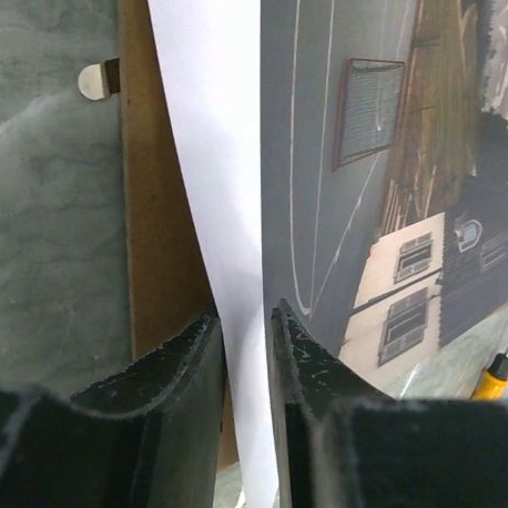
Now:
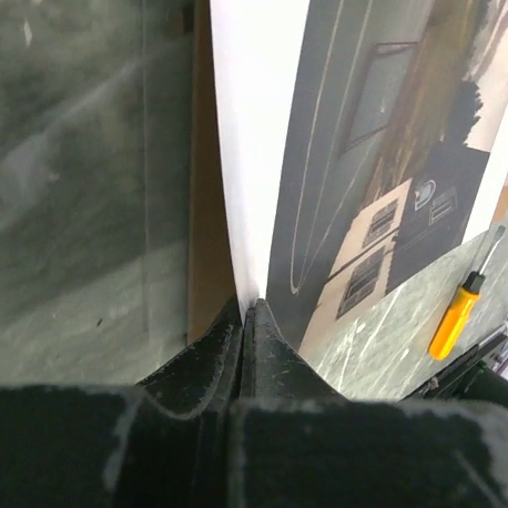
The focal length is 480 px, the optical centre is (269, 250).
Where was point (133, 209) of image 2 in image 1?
[50, 281]
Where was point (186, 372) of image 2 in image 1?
on the gripper
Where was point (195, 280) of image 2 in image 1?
hidden
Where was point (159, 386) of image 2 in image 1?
on the gripper
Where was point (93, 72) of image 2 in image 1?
out of view
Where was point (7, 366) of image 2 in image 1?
out of view
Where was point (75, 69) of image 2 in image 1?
out of view
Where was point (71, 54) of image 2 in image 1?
out of view
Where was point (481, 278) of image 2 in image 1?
out of view
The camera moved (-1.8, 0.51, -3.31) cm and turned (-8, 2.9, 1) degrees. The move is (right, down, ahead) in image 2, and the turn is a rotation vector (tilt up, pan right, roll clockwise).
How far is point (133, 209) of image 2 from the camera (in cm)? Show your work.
Same point in image 1: (50, 281)
Lens distortion: small
Corrected for the turn = (50, 281) rotated by (8, -2.9, -1) degrees = (20, 218)
Disparity in x = 20 - 133 = -113 px
Pixels from centre = 20 - 269 = -249 px
Depth = (focal length · move right - pixels from centre · move ahead) / disparity = (480 · (-1.8) - (-249) · (-3.31)) / (-113) = (-864 - 824.19) / (-113) = -1688.19 / (-113) = 14.9 cm
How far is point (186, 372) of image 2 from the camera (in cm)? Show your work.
Same point in image 1: it moves with the camera, so can't triangulate
Depth by eye ≈ 8.7 cm
